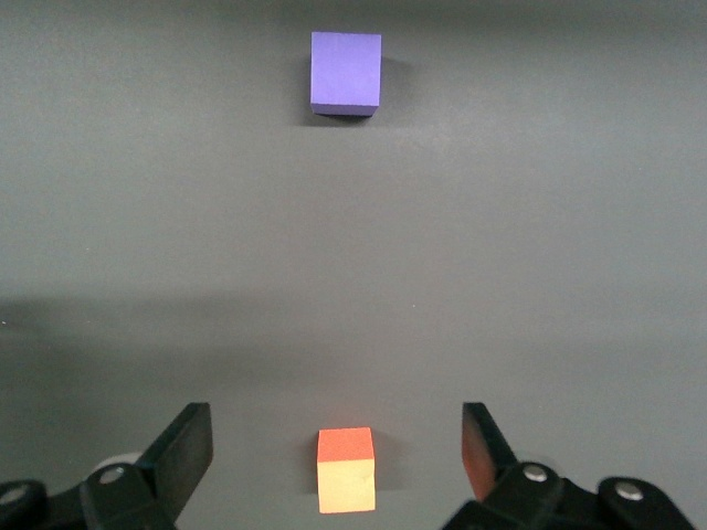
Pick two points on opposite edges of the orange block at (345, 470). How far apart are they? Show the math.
True size ≈ 6.2 cm
Endpoints: (316, 470), (375, 470)
Size in pixels = 375 - 316 = 59 px
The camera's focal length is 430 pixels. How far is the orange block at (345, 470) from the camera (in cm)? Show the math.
Distance from the camera = focal length × true size / size in pixels = 430 × 6.2 / 59 = 45.2 cm
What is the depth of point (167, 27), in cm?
41.6
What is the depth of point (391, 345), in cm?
48.8
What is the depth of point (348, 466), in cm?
44.7
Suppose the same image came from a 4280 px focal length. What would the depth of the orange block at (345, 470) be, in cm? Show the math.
Distance from the camera = focal length × true size / size in pixels = 4280 × 6.2 / 59 = 449.8 cm
